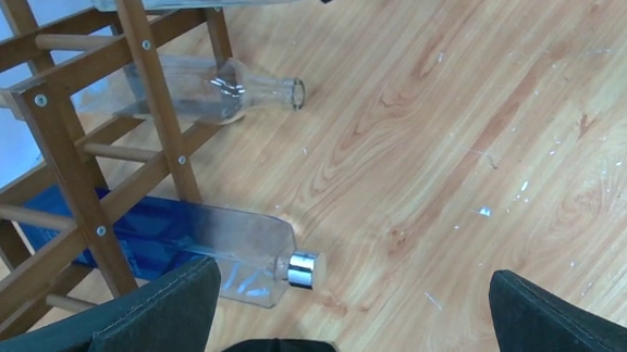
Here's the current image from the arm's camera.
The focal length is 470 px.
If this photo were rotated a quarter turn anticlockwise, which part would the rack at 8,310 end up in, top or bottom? bottom
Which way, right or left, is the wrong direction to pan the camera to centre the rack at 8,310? right
